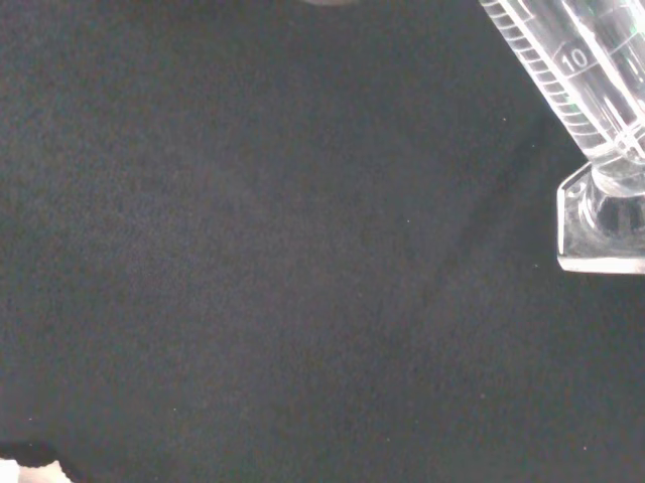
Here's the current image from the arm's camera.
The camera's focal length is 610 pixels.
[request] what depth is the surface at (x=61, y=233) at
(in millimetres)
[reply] 279 mm
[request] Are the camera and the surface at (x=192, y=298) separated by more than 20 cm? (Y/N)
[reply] Y
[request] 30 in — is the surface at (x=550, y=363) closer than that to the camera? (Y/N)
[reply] Y
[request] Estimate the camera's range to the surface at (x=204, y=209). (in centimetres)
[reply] 28 cm
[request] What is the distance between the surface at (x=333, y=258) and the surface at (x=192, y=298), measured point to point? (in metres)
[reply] 0.07 m
